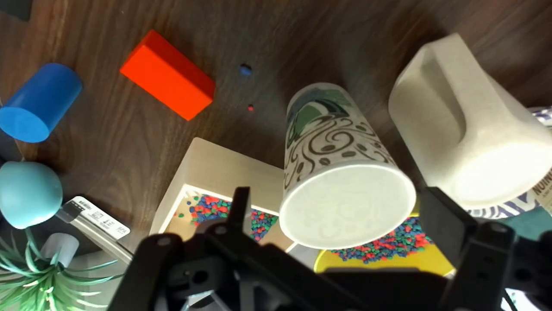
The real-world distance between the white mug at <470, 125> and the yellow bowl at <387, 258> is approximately 28.0 cm.
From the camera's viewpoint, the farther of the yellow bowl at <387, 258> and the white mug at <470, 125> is the yellow bowl.
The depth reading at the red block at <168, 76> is 22.0 cm.
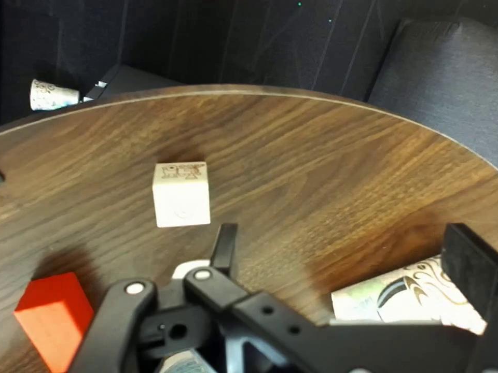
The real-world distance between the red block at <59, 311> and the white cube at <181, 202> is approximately 10.4 cm.
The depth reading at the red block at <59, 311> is 23.3 cm.
